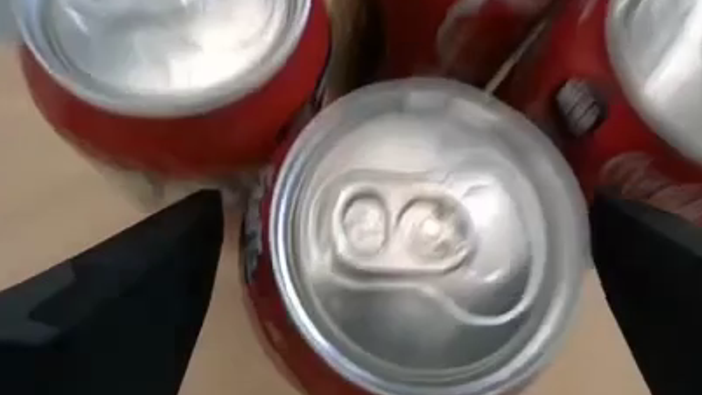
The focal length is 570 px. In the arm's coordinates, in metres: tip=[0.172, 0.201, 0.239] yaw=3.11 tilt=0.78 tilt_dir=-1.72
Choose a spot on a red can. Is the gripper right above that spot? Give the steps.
Red can: pixel (416, 238)
Spot straight below the gripper: (399, 212)
Gap right in the picture: about -0.001 m
Gap up in the picture: about -0.009 m
Picture right, in the arm's axes = (cos(yaw), sin(yaw)) = (cos(3.11), sin(3.11)) = (-1.000, 0.032)
Picture up, in the arm's axes = (-sin(yaw), cos(yaw)) = (-0.032, -1.000)
Move = gap right * picture right + gap up * picture up = -0.001 * (-1.000, 0.032) + (-0.009) * (-0.032, -1.000) = (0.001, 0.009) m
New position = tip + move = (0.172, 0.201) + (0.001, 0.009) = (0.173, 0.210) m
Distance to move = sqrt(0.001^2 + 0.009^2) = 0.009 m
Lined up (within 0.02 m)? 0.009 < 0.02, so yes
